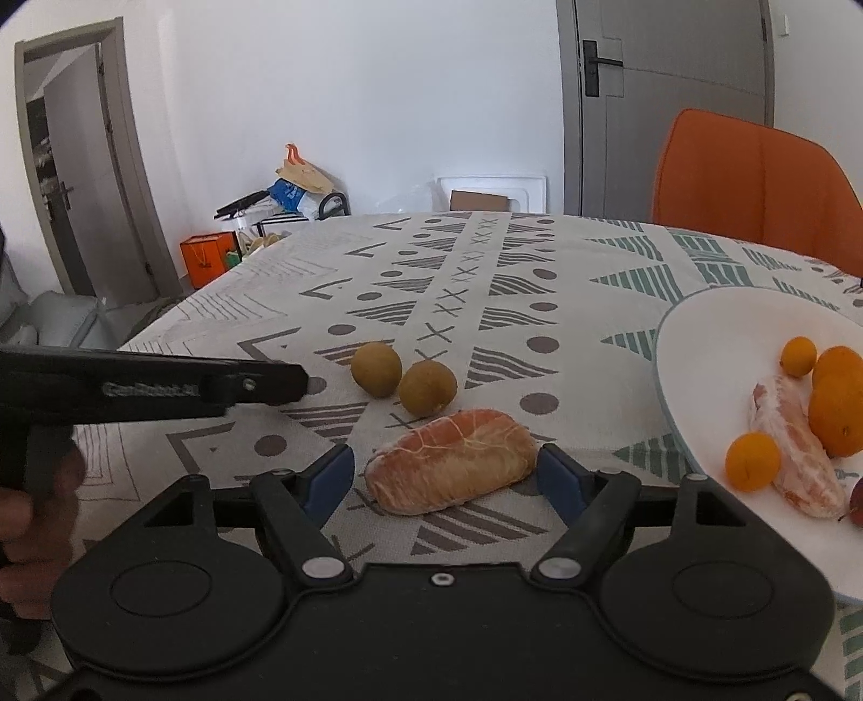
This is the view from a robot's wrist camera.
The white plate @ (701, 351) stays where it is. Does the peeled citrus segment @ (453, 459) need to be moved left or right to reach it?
Right.
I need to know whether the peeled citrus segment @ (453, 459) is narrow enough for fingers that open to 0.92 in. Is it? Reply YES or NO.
NO.
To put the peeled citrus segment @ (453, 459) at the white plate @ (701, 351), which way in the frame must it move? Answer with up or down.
Up.
